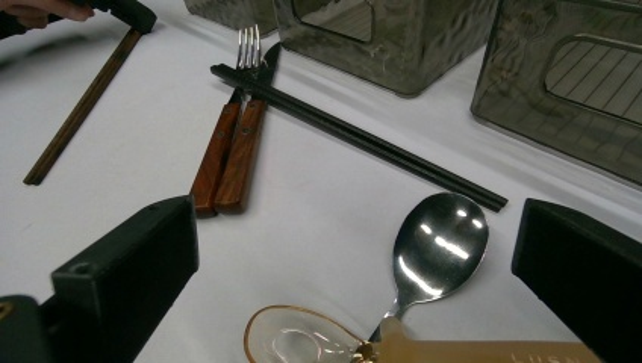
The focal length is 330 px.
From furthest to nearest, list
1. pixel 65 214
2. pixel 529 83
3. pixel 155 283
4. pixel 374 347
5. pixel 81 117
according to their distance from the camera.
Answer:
pixel 81 117
pixel 65 214
pixel 529 83
pixel 374 347
pixel 155 283

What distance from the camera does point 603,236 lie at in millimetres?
68

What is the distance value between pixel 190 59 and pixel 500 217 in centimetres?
30.0

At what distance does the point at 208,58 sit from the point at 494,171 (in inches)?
10.61

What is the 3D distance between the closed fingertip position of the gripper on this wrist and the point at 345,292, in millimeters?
53

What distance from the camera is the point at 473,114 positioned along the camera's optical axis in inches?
8.17

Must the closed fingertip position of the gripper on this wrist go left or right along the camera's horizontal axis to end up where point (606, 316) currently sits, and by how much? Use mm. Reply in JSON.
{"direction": "right", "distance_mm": 49}

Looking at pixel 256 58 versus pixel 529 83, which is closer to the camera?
pixel 529 83

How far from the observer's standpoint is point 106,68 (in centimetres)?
31.9

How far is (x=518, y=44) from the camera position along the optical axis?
0.163 metres

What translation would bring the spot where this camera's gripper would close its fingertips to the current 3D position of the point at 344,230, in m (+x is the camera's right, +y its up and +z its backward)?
(0.003, -0.018, -0.053)

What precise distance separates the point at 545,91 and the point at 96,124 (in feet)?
1.017

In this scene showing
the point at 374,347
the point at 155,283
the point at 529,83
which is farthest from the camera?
the point at 529,83

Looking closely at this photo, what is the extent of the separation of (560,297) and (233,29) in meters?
0.365

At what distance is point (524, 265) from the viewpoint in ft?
0.281

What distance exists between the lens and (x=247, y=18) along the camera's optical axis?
12.54 inches

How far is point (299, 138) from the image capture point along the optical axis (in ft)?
0.715

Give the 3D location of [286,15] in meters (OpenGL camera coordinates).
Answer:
(-0.028, 0.138, -0.273)

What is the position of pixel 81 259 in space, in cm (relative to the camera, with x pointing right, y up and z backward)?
(-4.0, -1.3, -5.4)

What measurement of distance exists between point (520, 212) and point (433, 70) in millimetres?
118

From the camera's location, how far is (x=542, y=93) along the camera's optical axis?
0.167 metres

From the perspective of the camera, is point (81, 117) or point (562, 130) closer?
point (562, 130)

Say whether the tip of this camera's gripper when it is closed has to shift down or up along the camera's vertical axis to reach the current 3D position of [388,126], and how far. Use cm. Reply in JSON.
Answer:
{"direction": "up", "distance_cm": 4.3}

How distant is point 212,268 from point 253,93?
0.139 meters

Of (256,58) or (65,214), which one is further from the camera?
(256,58)

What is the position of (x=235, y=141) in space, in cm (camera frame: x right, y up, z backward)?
(-5.3, 2.5, -20.5)

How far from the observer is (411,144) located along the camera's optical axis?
201 mm
